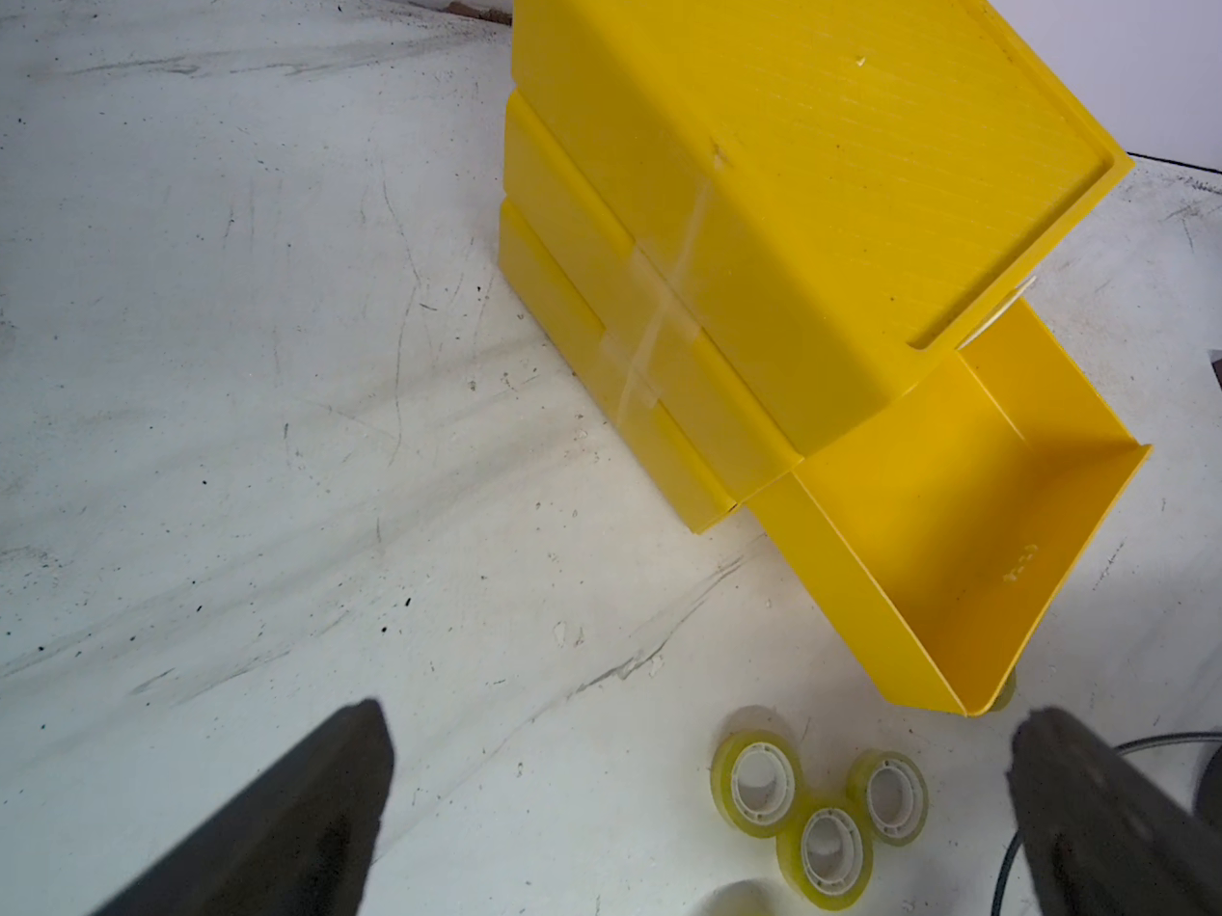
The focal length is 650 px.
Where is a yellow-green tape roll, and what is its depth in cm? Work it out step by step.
Location: (824, 845)
Opposite edges: (777, 855), (872, 855)
Size in the image = 872 - 777 = 95 px
Actual size ≈ 5.2 cm
Distance from the camera = focal length · actual size / size in the image = 650 · 5.2 / 95 = 35.6 cm
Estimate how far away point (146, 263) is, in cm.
35.7
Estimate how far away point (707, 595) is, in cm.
38.6
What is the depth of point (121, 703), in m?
0.287
